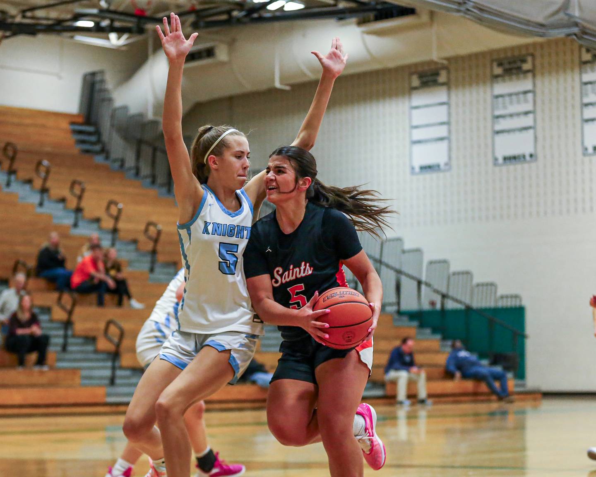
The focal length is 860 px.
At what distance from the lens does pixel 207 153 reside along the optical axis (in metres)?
4.51

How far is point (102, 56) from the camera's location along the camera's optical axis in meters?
23.5

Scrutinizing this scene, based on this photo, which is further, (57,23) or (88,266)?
(57,23)

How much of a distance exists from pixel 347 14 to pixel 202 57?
15.7 feet

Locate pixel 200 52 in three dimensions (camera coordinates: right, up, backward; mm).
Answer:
(-2243, 4290, -19906)

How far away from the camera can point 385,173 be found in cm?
1967

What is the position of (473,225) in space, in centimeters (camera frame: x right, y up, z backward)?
(375, 27, -1844)

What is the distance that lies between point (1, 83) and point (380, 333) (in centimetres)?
1210

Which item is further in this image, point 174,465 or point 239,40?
point 239,40

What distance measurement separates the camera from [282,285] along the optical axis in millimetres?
4352

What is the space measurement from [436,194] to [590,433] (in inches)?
399

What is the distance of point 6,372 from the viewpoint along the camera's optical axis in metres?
12.2

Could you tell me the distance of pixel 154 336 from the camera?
598 cm

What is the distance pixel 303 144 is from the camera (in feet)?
15.9

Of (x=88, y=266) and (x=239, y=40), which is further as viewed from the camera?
(x=239, y=40)

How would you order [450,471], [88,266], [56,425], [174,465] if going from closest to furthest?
[174,465]
[450,471]
[56,425]
[88,266]

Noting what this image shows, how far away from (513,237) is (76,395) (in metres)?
9.70

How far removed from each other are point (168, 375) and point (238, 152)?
1.18 meters

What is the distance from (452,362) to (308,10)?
719cm

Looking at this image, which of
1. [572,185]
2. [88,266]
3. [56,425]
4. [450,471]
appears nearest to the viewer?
[450,471]

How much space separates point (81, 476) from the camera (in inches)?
230

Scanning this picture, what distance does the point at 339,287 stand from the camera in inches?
167

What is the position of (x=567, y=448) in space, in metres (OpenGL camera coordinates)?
(2.41, -1.88, -7.70)
